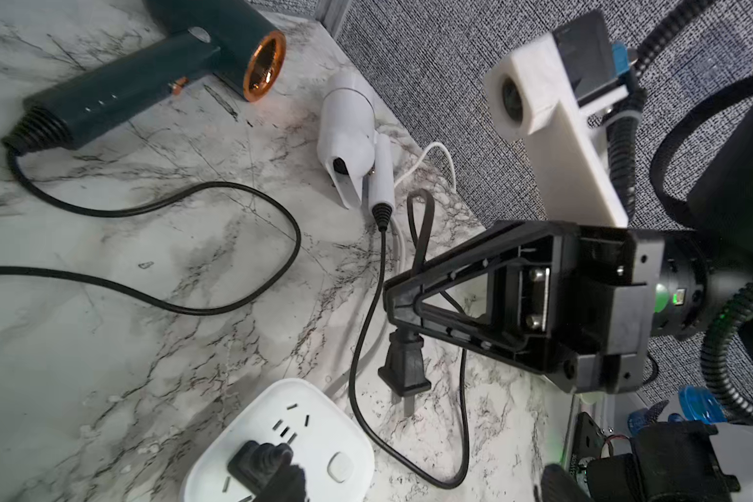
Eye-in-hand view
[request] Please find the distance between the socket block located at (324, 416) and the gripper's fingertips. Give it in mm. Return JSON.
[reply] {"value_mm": 152}
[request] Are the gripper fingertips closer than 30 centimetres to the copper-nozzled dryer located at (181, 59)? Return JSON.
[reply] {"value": false}
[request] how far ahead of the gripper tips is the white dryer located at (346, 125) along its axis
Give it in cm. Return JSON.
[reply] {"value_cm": 32.1}
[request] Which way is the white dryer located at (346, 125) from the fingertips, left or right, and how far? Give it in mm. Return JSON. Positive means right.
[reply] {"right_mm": -74}
